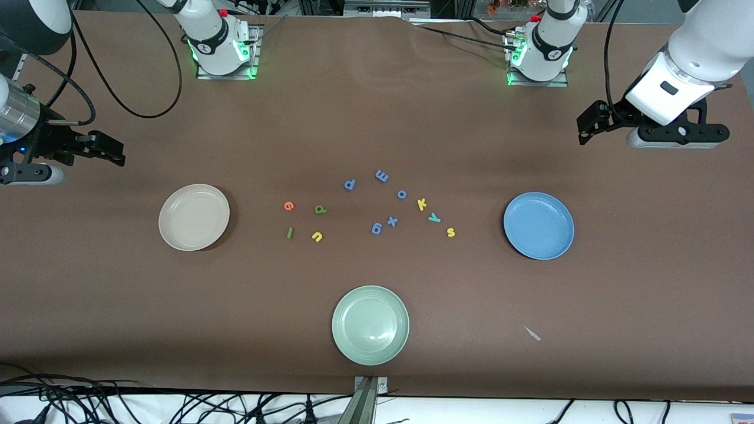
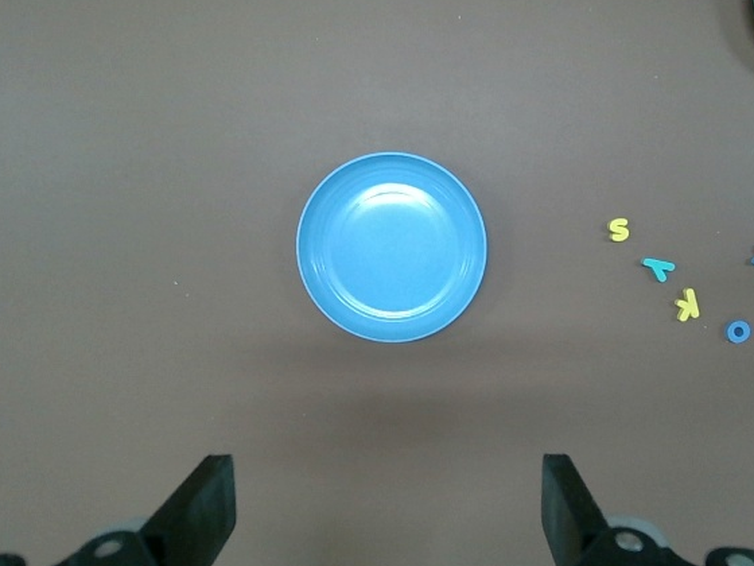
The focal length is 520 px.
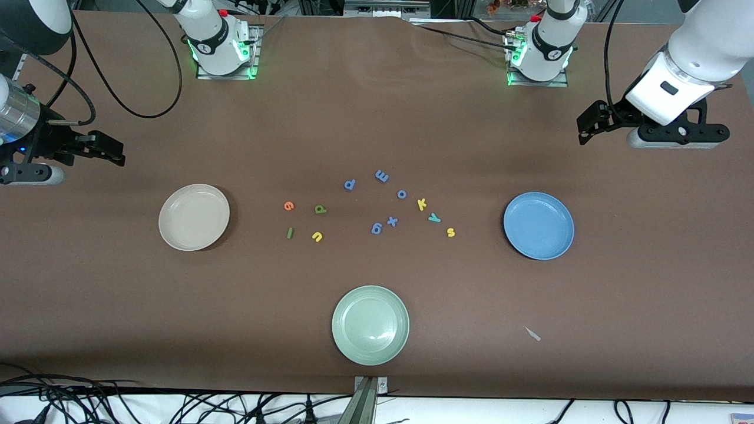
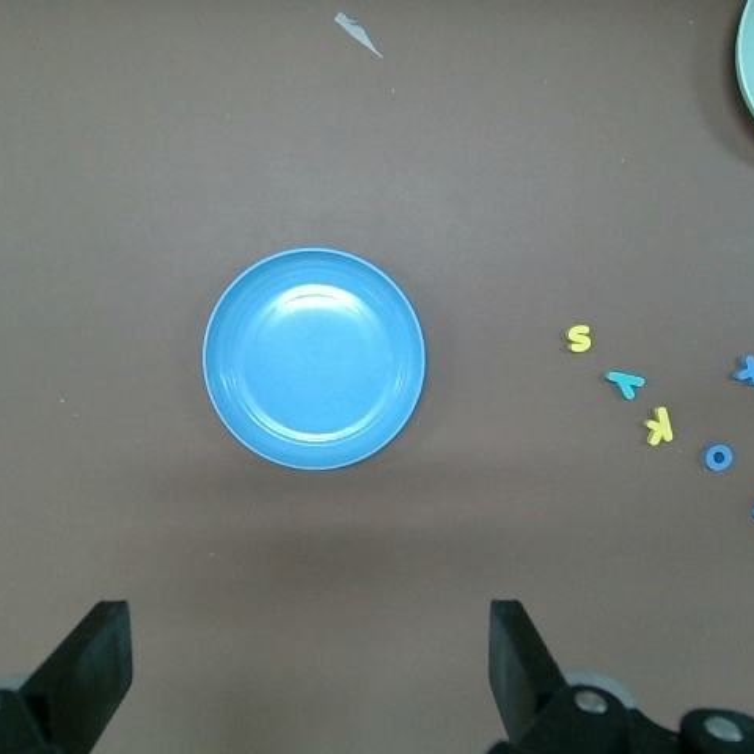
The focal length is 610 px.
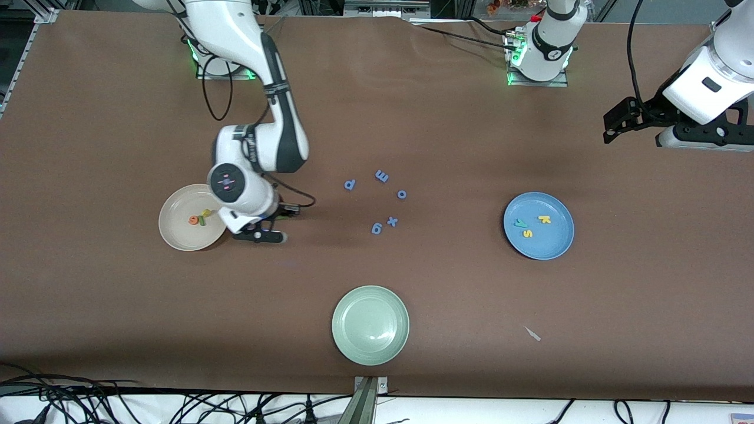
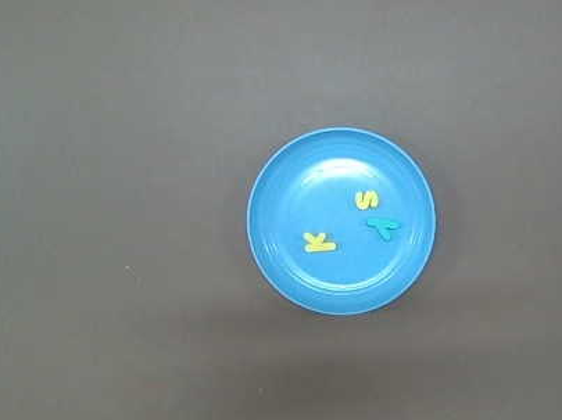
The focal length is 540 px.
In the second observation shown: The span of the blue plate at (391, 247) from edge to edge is 19.8 cm.
